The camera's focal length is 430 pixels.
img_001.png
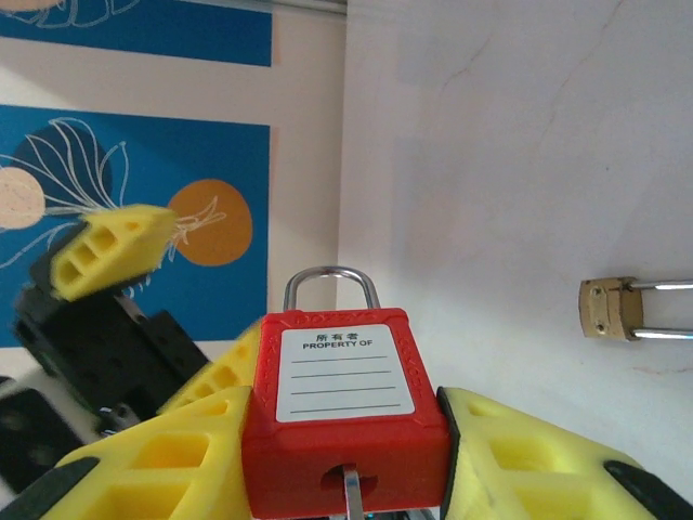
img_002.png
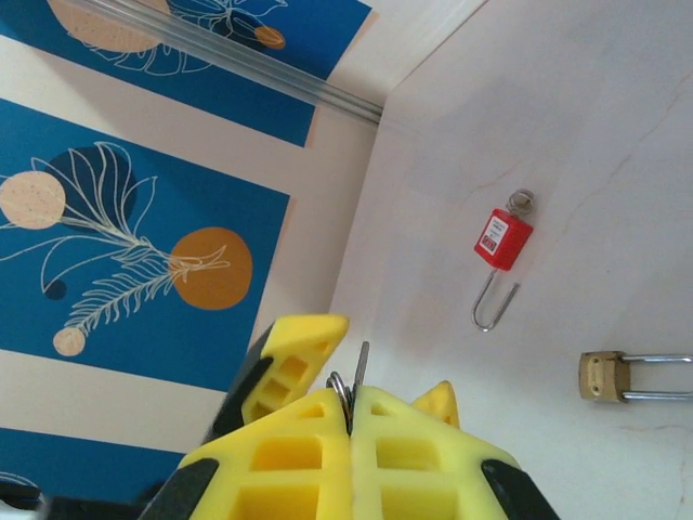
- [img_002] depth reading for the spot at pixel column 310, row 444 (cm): 7.1
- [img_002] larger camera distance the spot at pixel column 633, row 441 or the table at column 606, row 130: table at column 606, row 130
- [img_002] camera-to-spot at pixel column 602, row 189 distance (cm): 31.2
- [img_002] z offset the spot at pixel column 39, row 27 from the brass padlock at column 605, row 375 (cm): 50.2
